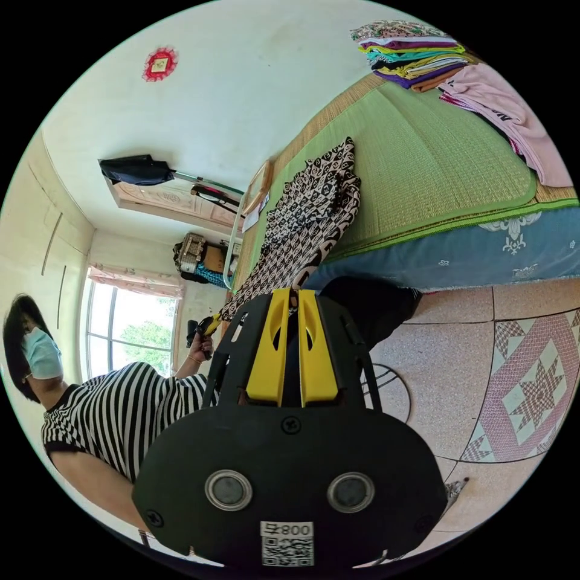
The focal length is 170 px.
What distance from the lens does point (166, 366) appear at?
3.020 m

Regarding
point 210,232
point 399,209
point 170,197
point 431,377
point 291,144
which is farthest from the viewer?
point 210,232

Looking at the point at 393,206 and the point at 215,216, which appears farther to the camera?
the point at 215,216

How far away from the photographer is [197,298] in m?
3.293

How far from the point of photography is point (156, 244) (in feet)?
9.223

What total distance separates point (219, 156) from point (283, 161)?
680 mm

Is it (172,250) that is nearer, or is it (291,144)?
(291,144)

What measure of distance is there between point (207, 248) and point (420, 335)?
3.261 meters

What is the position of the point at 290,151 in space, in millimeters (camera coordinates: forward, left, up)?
(1030, 19, 1110)

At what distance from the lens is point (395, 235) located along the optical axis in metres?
0.342

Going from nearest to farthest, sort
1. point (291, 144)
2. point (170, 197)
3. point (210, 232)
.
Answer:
point (291, 144)
point (170, 197)
point (210, 232)

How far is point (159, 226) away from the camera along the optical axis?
91.40 inches

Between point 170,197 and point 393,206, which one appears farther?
point 170,197

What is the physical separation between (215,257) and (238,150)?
6.917 ft

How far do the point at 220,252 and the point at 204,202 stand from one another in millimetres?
1194

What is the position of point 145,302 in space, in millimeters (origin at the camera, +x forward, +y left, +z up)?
(2786, 3098, -153)

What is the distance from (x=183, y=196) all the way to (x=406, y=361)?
281.0cm

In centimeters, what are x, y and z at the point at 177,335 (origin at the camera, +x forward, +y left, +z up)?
(304.7, 243.8, -82.7)

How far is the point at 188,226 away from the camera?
242.4 cm

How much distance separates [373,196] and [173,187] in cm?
226.1

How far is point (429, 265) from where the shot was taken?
34.0 cm

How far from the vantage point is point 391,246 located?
0.357 m

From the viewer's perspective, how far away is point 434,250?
0.292 metres
